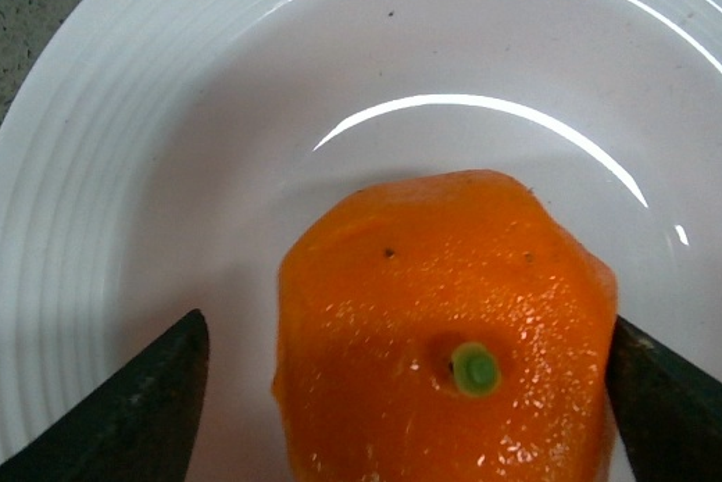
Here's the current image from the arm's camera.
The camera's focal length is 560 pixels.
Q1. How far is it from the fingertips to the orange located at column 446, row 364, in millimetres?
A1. The fingertips are 15 millimetres from the orange located at column 446, row 364.

